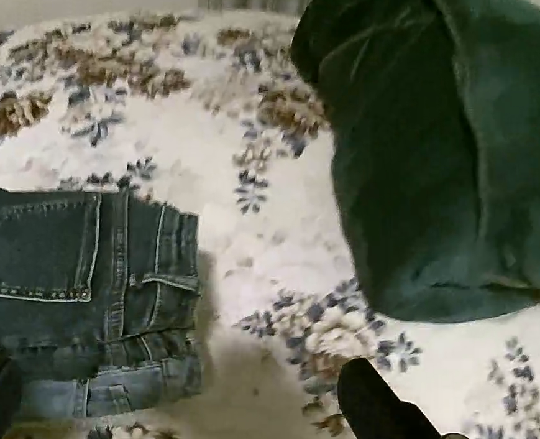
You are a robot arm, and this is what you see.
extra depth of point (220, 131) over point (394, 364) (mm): 193
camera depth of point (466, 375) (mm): 385
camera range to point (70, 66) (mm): 663
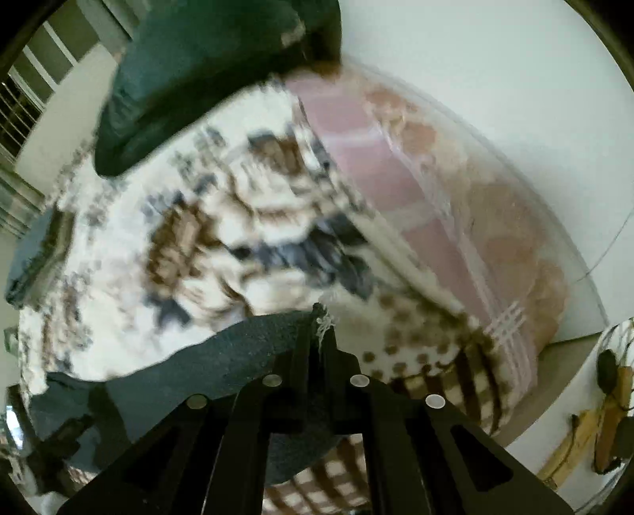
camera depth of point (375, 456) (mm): 42
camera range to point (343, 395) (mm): 68
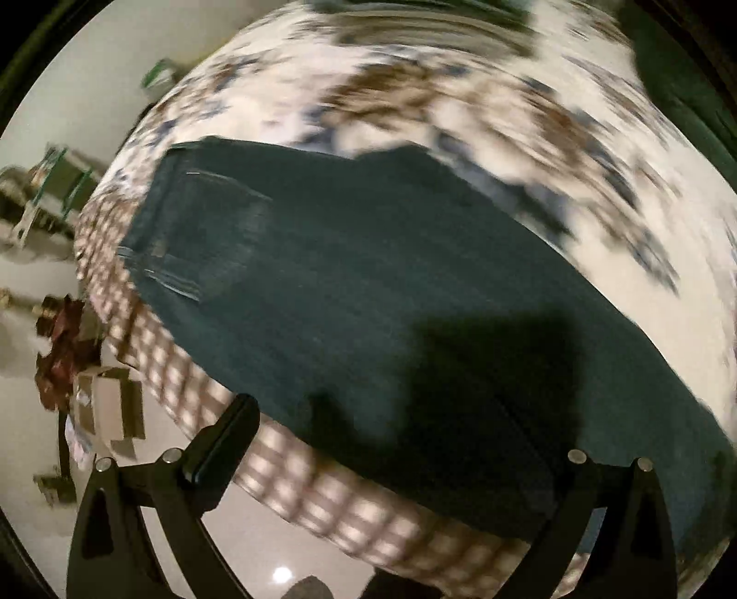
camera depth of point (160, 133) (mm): 326
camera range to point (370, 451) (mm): 144
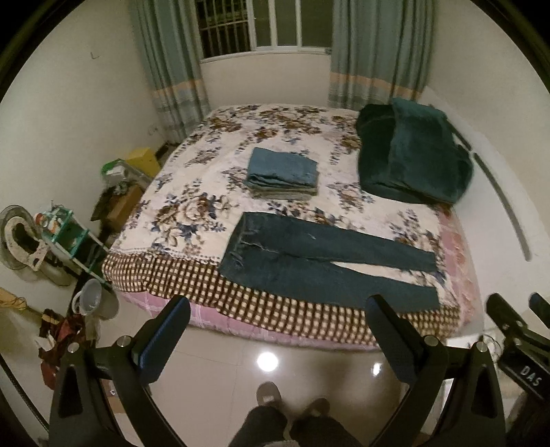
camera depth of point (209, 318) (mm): 699
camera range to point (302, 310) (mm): 661
